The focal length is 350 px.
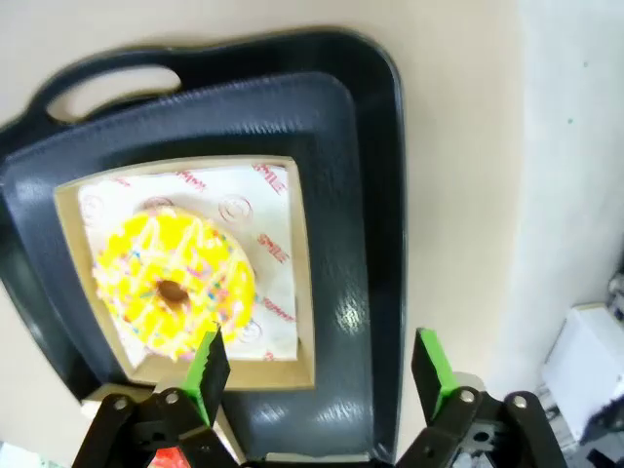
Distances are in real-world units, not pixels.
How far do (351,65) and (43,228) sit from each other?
22.5cm

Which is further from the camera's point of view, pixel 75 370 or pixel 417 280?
pixel 75 370

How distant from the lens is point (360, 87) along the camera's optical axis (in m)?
0.158

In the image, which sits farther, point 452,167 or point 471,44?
point 452,167

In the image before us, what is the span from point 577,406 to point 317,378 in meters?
1.744

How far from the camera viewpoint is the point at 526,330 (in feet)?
4.659

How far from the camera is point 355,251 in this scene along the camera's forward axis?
0.207m

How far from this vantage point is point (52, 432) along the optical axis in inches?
14.01

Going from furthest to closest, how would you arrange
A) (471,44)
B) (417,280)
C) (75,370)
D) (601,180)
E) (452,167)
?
(601,180), (75,370), (417,280), (452,167), (471,44)

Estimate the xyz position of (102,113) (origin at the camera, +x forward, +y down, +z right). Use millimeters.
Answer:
(164, -72, -117)

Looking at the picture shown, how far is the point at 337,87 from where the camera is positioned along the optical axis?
16.3cm

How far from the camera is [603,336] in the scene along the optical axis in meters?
1.188

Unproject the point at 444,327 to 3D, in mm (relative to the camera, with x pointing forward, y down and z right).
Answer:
(244, 63, 96)

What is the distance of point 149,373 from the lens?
227 mm

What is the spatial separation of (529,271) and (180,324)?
144.4 cm

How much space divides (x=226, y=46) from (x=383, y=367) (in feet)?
0.728

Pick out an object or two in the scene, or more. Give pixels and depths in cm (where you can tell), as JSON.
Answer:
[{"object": "yellow sprinkled ring donut", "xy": [174, 288]}, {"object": "brown cardboard box", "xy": [304, 292], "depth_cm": 21.2}]

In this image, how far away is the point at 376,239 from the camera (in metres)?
0.195
